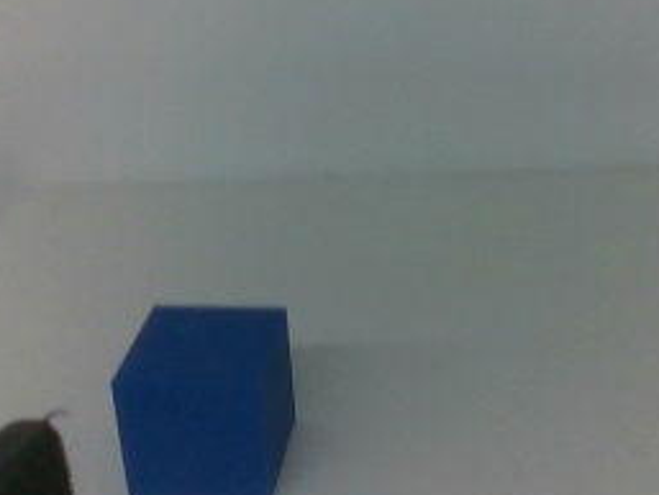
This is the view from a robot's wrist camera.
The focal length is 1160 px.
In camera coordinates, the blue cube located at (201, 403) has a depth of 0.393 metres.
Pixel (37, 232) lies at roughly 0.621 metres from the camera.
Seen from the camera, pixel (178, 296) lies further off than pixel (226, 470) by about 0.141 metres.
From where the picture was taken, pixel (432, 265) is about 0.558 metres away.
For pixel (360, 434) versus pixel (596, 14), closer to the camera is pixel (360, 434).
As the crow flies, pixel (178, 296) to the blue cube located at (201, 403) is 0.162 metres.
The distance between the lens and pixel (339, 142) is 0.636 metres.
